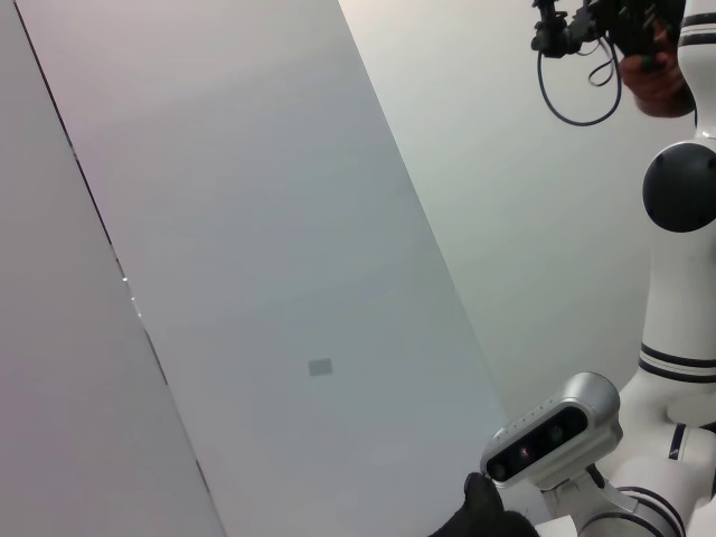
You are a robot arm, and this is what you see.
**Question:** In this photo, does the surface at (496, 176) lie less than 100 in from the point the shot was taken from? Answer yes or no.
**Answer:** yes

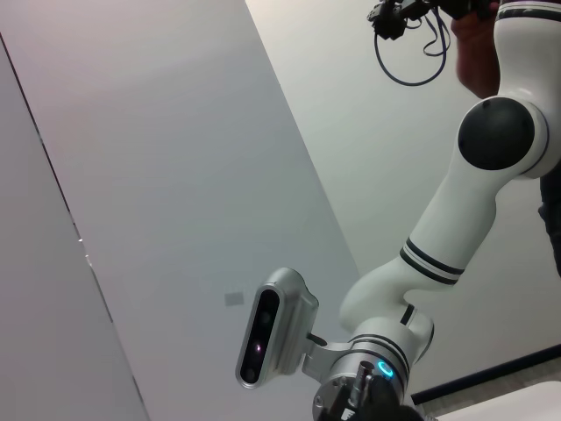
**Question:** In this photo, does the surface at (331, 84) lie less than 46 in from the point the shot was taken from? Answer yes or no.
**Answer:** no

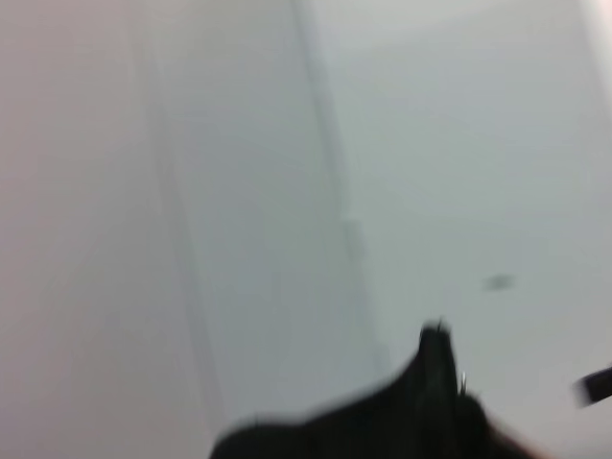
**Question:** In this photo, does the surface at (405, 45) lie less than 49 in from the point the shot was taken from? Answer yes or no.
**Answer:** yes

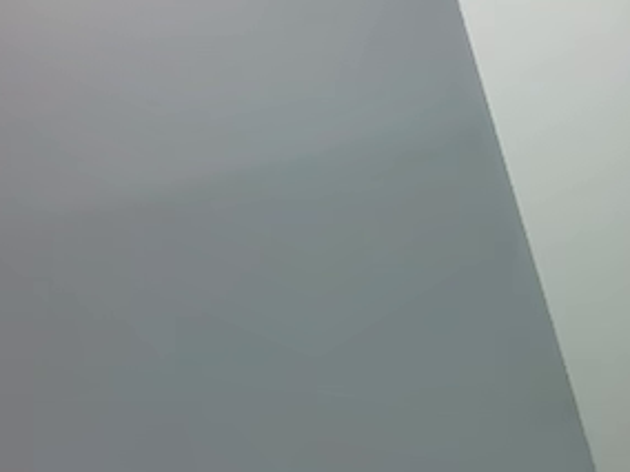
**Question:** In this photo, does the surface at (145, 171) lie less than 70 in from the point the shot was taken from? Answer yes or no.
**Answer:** yes

